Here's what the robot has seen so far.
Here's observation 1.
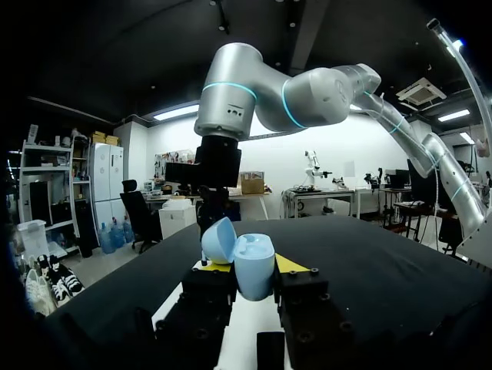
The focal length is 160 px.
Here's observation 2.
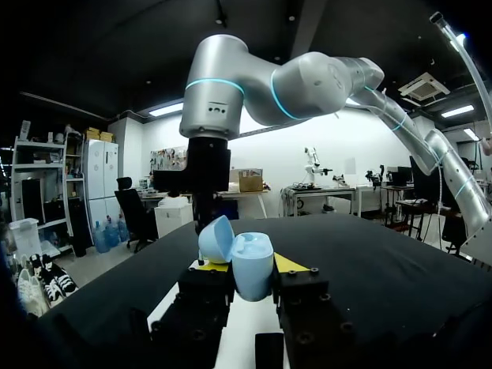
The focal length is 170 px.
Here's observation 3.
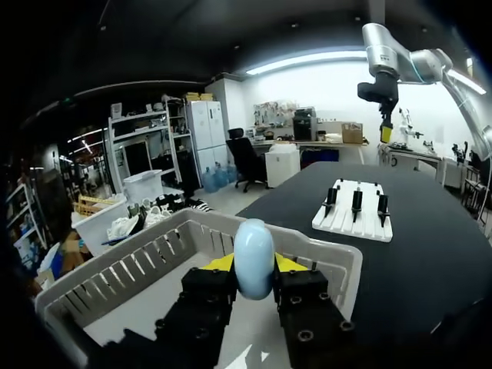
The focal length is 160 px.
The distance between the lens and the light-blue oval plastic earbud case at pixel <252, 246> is 8 centimeters.
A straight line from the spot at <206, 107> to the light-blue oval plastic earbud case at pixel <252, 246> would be 375 centimeters long.
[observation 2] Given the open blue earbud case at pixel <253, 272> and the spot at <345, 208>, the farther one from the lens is the spot at <345, 208>.
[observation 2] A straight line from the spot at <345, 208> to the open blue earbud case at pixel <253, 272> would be 291 centimeters long.
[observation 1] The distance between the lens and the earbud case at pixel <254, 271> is 9 centimeters.
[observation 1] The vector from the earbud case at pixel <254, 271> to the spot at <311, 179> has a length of 276 centimeters.
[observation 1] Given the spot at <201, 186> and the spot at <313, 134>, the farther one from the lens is the spot at <313, 134>.
